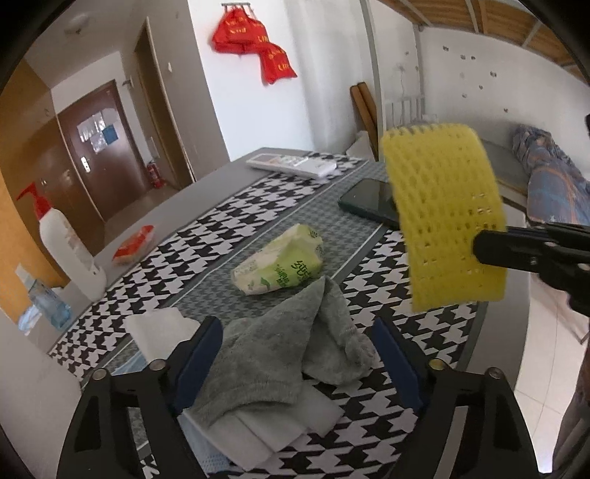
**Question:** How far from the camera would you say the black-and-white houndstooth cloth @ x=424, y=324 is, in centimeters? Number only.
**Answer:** 14.4

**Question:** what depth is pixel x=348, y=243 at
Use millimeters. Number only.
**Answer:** 221

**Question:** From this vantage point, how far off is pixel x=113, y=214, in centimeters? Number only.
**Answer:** 264.4

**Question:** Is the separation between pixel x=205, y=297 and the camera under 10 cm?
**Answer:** No

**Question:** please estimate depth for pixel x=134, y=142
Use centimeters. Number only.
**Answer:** 243.8

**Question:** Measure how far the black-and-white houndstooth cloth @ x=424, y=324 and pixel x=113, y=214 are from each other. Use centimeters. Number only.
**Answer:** 391.8

